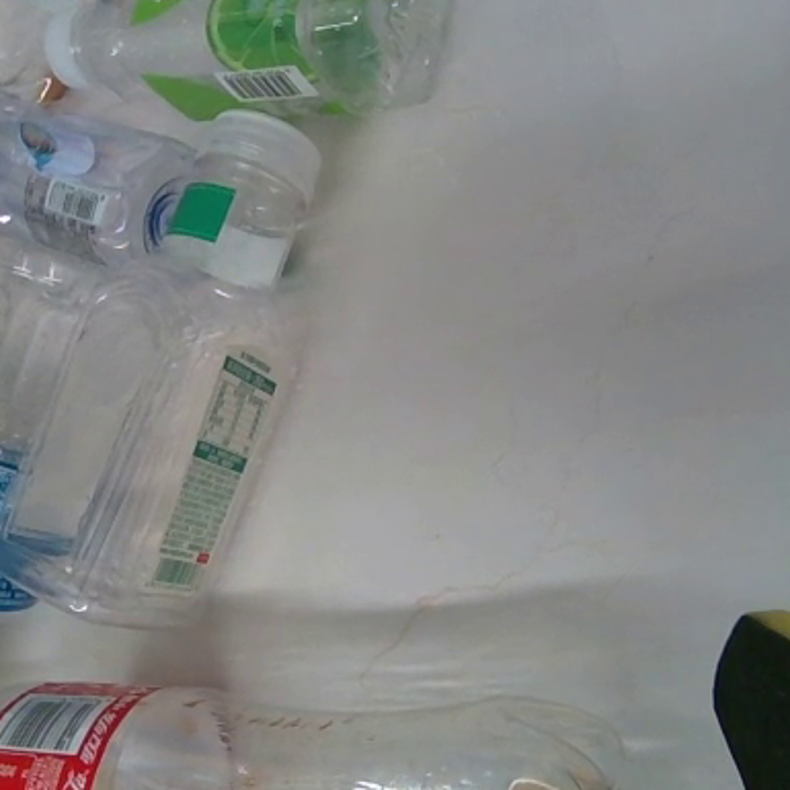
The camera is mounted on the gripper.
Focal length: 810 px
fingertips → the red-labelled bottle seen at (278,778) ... 16.4 centimetres
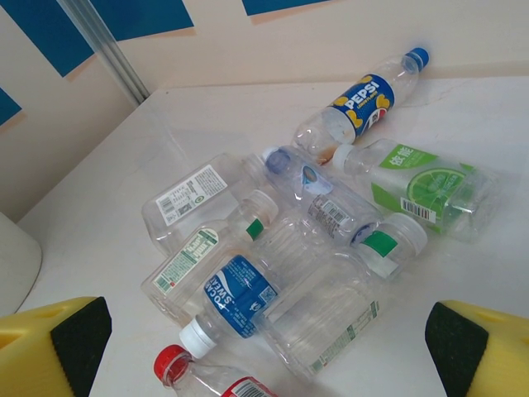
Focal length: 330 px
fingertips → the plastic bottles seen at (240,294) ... 18.7 centimetres
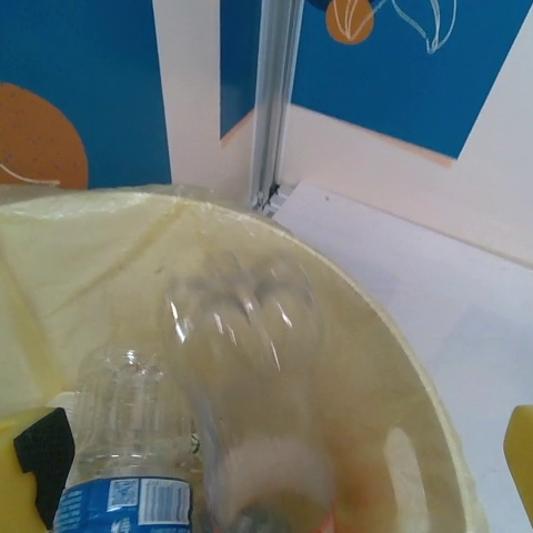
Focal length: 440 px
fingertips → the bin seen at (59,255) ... 19.0 centimetres
